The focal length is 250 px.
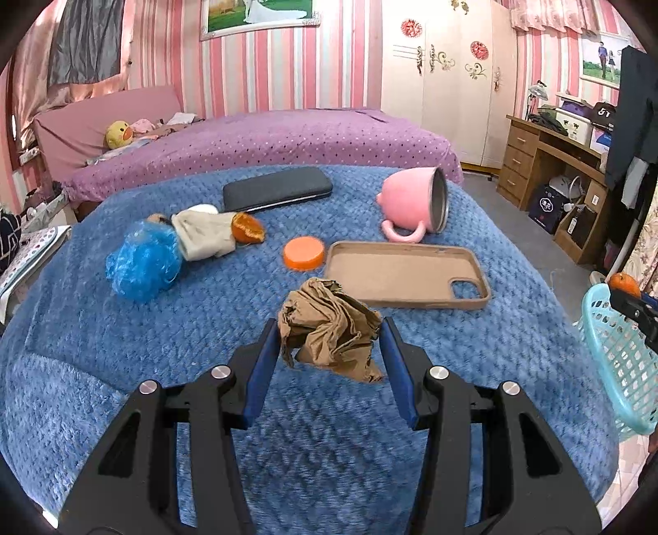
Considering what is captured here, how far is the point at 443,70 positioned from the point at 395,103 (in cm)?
64.5

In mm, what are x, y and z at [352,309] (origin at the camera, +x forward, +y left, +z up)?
(111, -11, -21)

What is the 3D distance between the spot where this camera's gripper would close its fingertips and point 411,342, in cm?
7.6

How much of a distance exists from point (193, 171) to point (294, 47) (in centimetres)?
223.5

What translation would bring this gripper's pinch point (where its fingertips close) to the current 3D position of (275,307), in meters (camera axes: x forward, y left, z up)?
(0.067, 0.042, -0.001)

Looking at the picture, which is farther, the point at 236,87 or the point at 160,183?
the point at 236,87

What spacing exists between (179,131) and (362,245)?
201.6 centimetres

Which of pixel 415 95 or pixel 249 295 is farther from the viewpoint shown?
pixel 415 95

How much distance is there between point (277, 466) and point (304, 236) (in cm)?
22.5

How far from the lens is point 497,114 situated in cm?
191.8

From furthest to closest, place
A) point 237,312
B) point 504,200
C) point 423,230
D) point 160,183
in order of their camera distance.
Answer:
point 504,200 > point 160,183 > point 423,230 > point 237,312

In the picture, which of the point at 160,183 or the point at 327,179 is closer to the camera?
the point at 327,179

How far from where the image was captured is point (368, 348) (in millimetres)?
105

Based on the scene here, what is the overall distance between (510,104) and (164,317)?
10.526ft

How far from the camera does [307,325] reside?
10.4cm

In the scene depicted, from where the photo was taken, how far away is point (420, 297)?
202mm

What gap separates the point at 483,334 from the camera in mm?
169

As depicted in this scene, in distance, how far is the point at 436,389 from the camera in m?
0.066

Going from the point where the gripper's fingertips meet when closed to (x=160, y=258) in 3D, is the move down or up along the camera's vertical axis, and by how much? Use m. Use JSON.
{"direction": "up", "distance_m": 0.038}

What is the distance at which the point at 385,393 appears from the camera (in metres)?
0.141

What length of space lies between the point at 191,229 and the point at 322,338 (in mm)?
213

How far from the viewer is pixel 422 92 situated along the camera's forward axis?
1.860 meters

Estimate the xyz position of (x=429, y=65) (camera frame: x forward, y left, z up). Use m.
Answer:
(1.685, -0.926, 1.809)

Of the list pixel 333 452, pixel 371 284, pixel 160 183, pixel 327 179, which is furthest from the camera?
pixel 160 183

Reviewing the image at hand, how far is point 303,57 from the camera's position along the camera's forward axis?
2.077m

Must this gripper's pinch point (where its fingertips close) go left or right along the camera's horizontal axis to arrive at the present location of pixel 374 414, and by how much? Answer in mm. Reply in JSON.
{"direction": "right", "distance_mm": 28}

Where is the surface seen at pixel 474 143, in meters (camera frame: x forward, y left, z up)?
(2.139, -1.528, 1.248)
